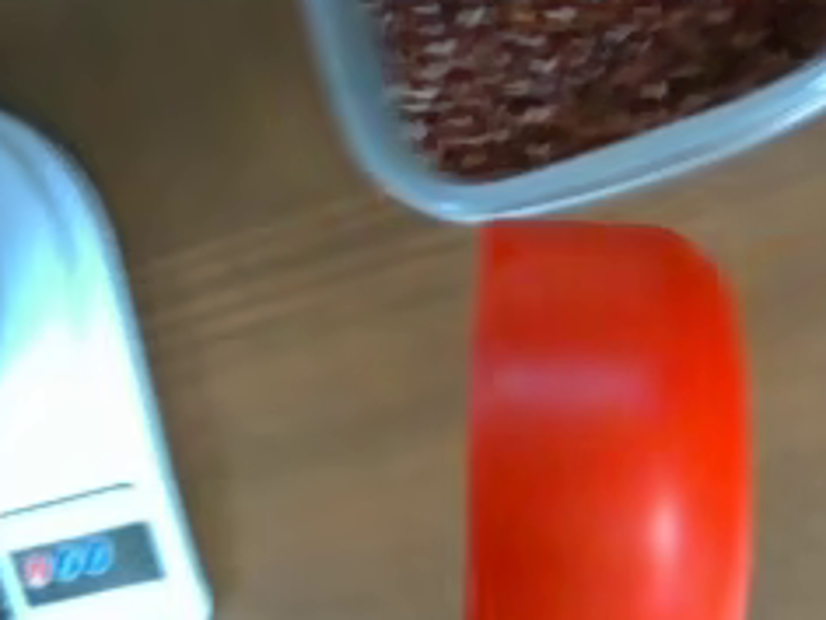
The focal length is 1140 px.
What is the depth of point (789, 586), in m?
0.37
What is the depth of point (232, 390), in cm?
43.0
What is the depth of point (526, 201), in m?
0.32
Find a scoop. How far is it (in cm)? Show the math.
Position in the image: (607, 583)
Edge pixels: (469, 486), (746, 498)
Size in pixels = √((746 − 469)² + (498 − 486)²) = 277 px
Physical size ≈ 2.9 cm
Distance from the camera = focal length × physical size ÷ size in pixels = 1140 × 2.9 ÷ 277 = 11.9 cm
